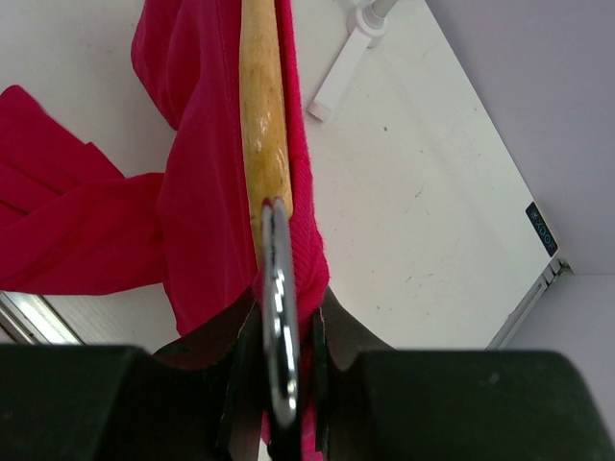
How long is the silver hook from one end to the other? I'd guess 5.3 cm.
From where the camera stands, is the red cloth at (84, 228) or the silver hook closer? That's the silver hook.
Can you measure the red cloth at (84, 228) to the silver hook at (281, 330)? Somewhere around 35.1 cm.
